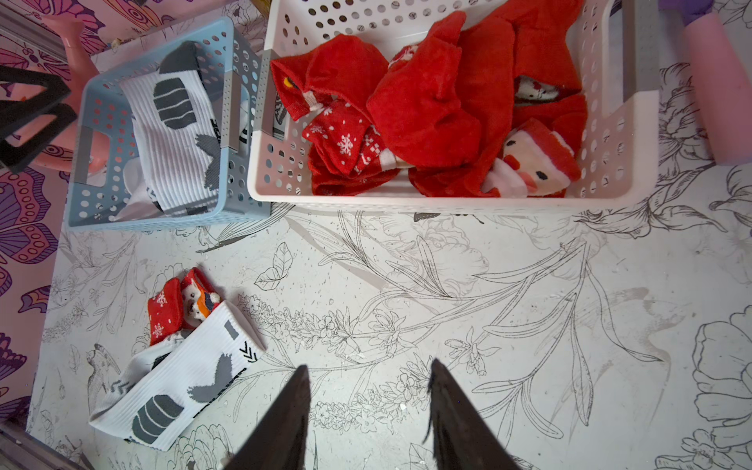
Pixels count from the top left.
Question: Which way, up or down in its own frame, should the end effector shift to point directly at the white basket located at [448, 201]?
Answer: Up.

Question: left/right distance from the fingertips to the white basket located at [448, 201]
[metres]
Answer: 0.053 m to the right.

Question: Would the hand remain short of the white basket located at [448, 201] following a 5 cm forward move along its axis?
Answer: Yes.

